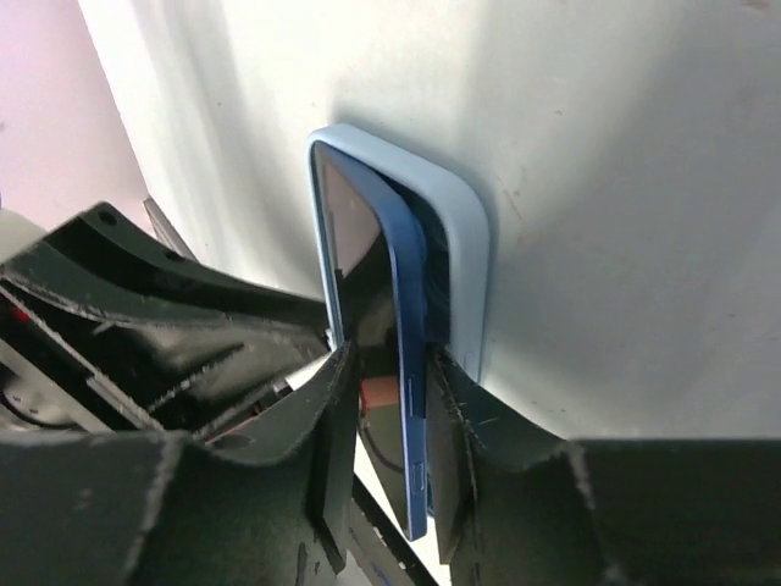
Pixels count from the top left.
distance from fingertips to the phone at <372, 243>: 4 cm
